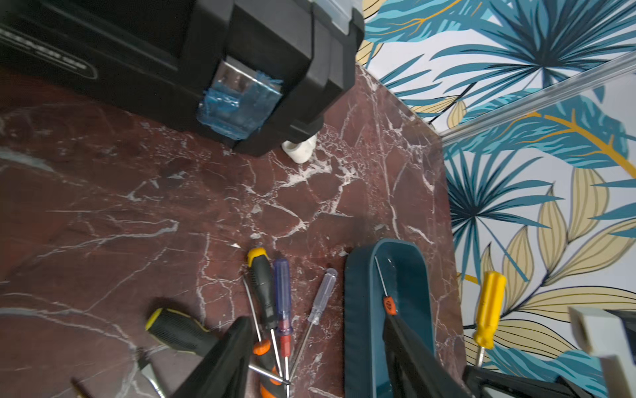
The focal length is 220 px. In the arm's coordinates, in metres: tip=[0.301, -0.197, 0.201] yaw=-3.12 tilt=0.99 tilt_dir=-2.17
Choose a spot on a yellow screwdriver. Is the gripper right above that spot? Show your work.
Yellow screwdriver: pixel (491, 299)
Spot straight below the gripper: (198, 290)
Error right in the image ≈ 0.211 m
Error up in the image ≈ -0.008 m
Image right, in the arm's axes = (cos(yaw), sin(yaw)) = (cos(-3.12), sin(-3.12)) = (-1.000, -0.022)
Image up, in the arm's axes = (-sin(yaw), cos(yaw)) = (0.022, -1.000)
Move = error right * image right + error up * image up = 0.211 * (-1.000, -0.022) + (-0.008) * (0.022, -1.000) = (-0.211, 0.003) m
Goal = tip + move = (0.301, -0.197) + (-0.211, 0.003) = (0.090, -0.194) m
Length of the move = sqrt((-0.211)^2 + 0.003^2) = 0.211 m
Lined up (within 0.02 m)? 0.211 >= 0.02, so no
